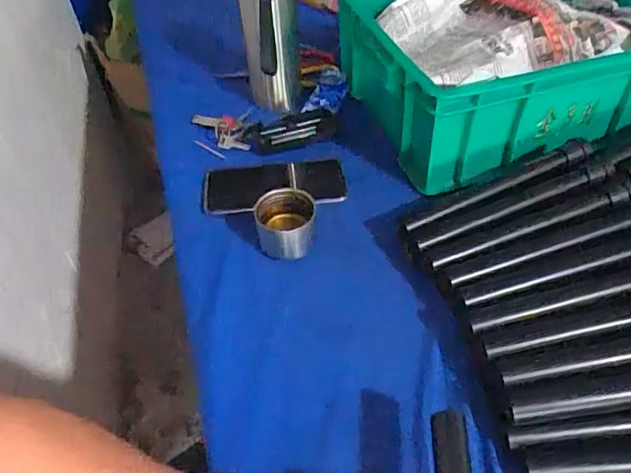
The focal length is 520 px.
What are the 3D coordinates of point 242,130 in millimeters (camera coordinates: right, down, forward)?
(-92, -139, 673)

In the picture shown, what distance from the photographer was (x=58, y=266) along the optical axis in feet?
3.250

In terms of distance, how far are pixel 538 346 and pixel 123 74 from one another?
1.087 metres

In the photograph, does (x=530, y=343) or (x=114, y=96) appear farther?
(x=114, y=96)

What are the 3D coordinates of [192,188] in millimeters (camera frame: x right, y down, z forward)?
(-141, -58, 618)

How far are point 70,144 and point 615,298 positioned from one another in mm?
1092

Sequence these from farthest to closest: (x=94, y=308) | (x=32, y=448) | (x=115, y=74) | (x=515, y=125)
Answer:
(x=94, y=308) → (x=115, y=74) → (x=515, y=125) → (x=32, y=448)

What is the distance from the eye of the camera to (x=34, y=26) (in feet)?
3.305

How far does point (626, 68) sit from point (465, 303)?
1.124ft

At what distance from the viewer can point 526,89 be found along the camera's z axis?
1.702 feet

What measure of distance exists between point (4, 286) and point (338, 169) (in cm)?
55.3

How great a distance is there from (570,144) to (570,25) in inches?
6.19

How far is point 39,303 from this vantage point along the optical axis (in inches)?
35.21

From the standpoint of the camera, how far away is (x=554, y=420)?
393mm

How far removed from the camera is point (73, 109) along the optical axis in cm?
119.5

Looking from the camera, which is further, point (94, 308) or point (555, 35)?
point (94, 308)

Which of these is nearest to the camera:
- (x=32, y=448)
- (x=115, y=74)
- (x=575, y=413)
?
(x=32, y=448)

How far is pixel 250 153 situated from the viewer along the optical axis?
65.4 centimetres

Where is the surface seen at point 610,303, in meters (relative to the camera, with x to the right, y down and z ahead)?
(0.259, 0.058, 0.437)

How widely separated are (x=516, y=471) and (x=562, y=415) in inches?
2.16

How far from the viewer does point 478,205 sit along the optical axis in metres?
0.524

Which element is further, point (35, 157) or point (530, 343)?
point (35, 157)

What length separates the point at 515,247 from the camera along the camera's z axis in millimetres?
488
